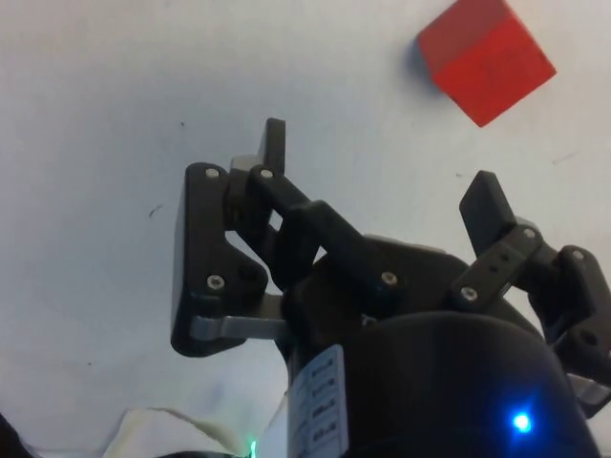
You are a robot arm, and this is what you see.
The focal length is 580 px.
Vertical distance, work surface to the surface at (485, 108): 5.1 cm.
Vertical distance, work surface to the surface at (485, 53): 5.1 cm.
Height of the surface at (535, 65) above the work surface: 5.1 cm.
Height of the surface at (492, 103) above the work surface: 5.1 cm.
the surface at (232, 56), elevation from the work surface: 0.0 cm.
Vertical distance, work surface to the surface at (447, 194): 0.0 cm.
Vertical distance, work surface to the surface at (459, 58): 5.0 cm.
